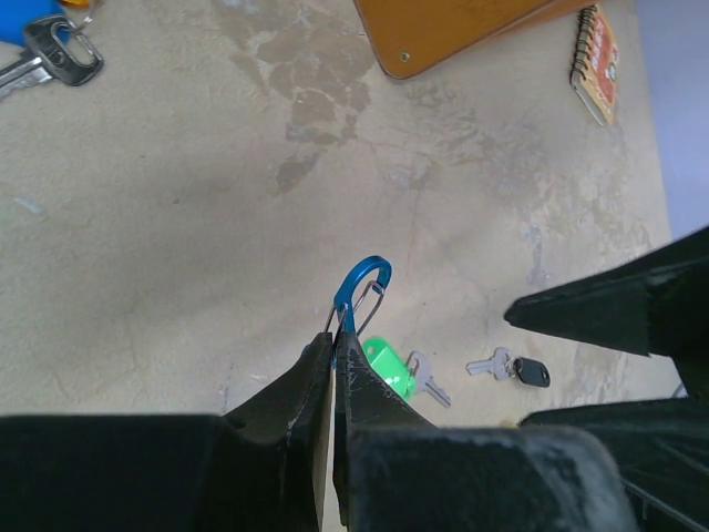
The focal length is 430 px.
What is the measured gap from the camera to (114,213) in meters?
0.177

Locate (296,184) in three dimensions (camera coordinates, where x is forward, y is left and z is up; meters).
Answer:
(0.231, 0.034, 0.046)

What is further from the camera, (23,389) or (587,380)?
(587,380)

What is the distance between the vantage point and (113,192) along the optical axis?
177 mm

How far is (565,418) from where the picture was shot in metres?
0.132

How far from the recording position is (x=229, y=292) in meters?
0.206

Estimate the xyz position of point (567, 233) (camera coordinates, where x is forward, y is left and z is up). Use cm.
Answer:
(41.2, -20.0, 3.5)

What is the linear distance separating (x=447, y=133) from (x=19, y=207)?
0.253 meters

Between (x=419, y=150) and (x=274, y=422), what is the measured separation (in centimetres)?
24.7

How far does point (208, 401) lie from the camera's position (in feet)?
0.649

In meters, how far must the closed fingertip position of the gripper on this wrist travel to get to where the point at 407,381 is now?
0.134

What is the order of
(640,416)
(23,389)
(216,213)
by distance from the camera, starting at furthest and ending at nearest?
(216,213)
(23,389)
(640,416)

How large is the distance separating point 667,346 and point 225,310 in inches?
7.56

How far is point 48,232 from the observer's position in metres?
0.163

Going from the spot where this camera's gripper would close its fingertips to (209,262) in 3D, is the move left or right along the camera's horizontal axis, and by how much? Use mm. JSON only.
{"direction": "left", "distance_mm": 62}

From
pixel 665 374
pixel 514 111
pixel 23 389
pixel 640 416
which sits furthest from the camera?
pixel 665 374

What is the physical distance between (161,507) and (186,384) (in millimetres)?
177

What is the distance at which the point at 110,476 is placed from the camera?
0.031 m

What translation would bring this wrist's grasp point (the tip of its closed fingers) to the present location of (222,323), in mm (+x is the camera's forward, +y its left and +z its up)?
(55, 57, 0)

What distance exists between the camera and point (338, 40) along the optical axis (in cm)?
25.3

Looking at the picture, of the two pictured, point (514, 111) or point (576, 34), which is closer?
point (514, 111)

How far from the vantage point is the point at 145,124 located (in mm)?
186

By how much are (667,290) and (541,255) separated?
0.234 meters

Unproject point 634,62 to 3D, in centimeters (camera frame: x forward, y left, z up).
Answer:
(53.7, -34.6, 26.1)

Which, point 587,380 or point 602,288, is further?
point 587,380

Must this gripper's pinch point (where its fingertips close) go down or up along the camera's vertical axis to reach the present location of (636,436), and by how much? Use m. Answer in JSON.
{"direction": "down", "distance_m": 0.023}

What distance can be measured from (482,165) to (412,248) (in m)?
0.103
